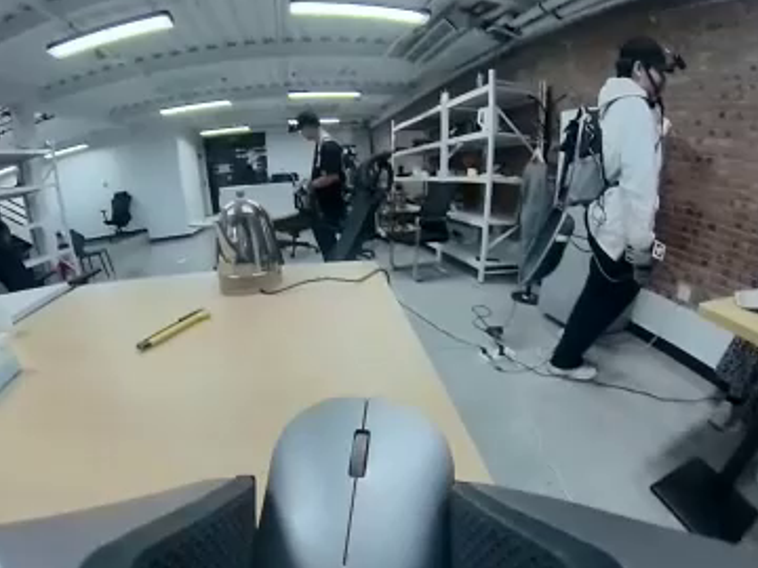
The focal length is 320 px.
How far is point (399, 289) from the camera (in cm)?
300.9
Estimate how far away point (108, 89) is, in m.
3.302
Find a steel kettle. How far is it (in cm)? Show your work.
Location: (249, 242)
Edge pixels: (218, 243), (277, 240)
Apparent size = sqrt((277 - 218)**2 + (243 - 240)**2) = 59 px
Physical size ~ 13.3 cm
Depth = focal length * physical size / apparent size = 320 * 13.3 / 59 = 72.1 cm
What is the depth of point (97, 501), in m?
0.226
